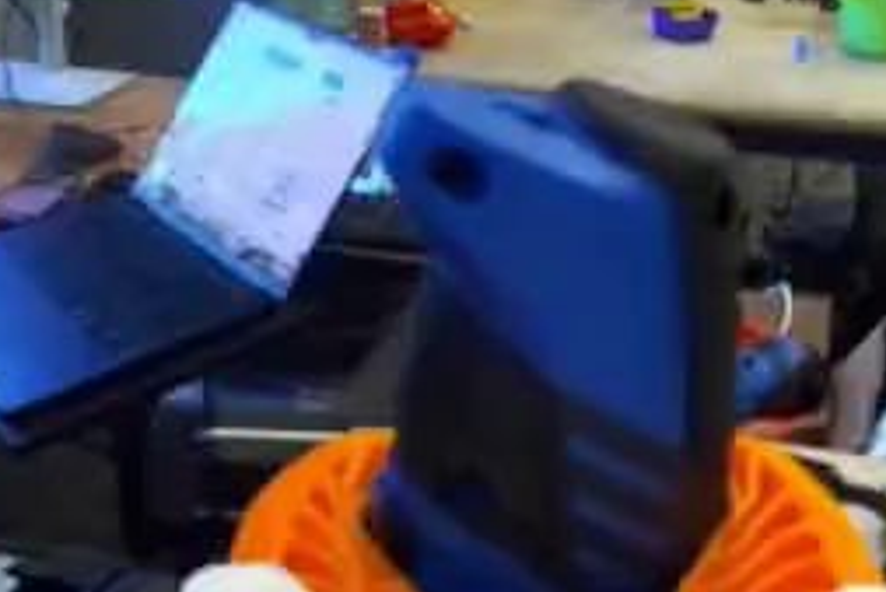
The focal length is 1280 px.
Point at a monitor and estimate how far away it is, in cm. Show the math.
Location: (267, 141)
Edges: (205, 246), (325, 36)
Size in the image = sqrt((325 - 205)^2 + (246 - 36)^2) = 242 px
Physical size ≈ 21.8 cm
Distance from the camera = focal length * physical size / size in the image = 1280 * 21.8 / 242 = 115.3 cm
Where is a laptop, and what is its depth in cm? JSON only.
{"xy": [148, 267], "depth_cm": 112.7}
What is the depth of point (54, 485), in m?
2.453
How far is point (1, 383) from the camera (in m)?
0.958
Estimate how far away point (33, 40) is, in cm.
207.3
